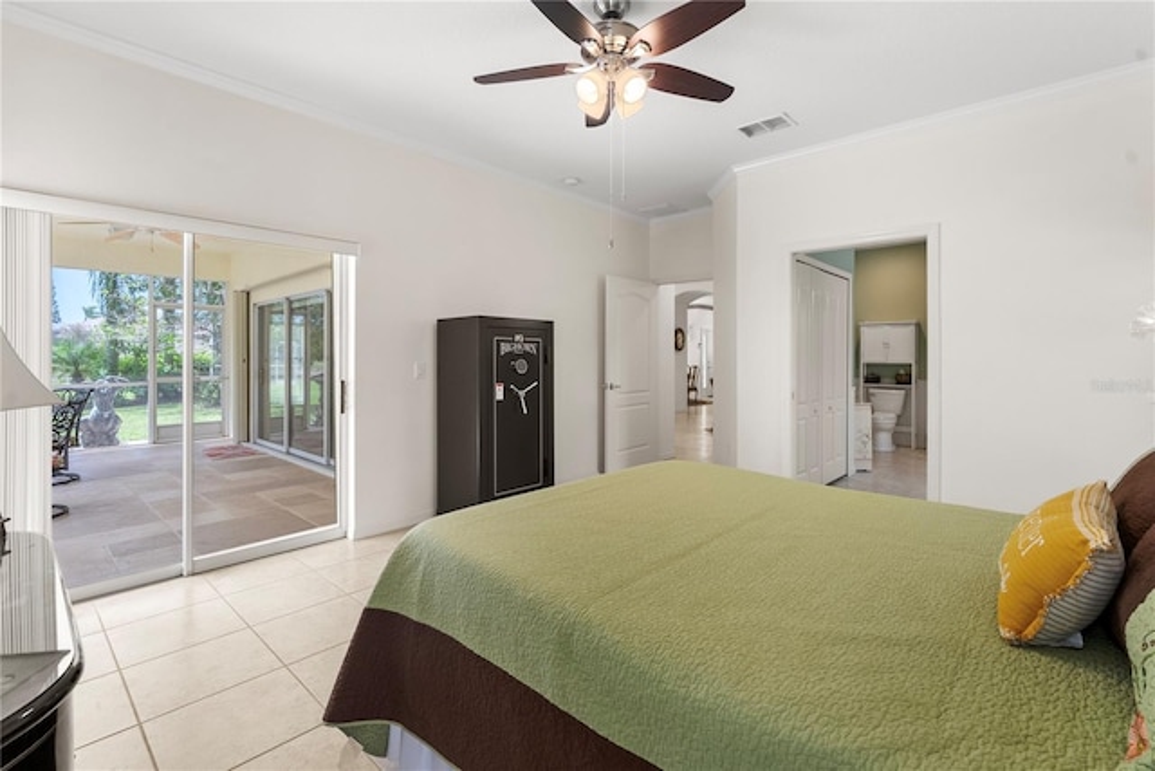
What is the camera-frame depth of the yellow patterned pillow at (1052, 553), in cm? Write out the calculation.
Edges: (1078, 487), (1078, 646)
Real size across the view ≈ 29.1 cm
Size in the image = 646 − 487 = 159 px
Focal length ≈ 530 px
Depth = focal length × real size / size in the image = 530 × 29.1 / 159 = 97.0 cm
